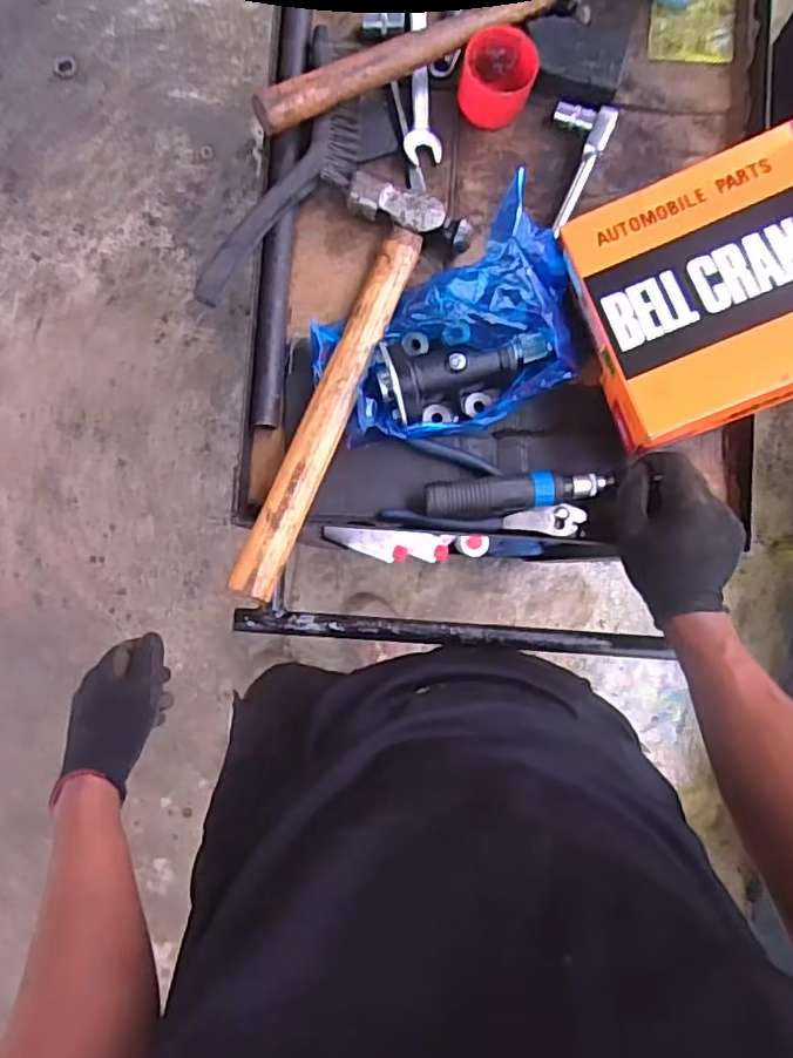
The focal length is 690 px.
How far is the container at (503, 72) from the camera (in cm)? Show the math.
Opposite edges: (498, 26), (497, 130)
Actual size ≈ 9.5 cm
Size in pixels = √((498 - 497)² + (130 - 26)²) = 104 px
Distance from the camera = focal length · actual size / size in pixels = 690 · 9.5 / 104 = 63.0 cm
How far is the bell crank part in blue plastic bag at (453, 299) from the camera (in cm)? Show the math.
Opposite edges: (314, 380), (553, 234)
Actual size ≈ 23.6 cm
Size in pixels = √((553 - 314)² + (380 - 234)²) = 280 px
Distance from the camera = focal length · actual size / size in pixels = 690 · 23.6 / 280 = 58.2 cm
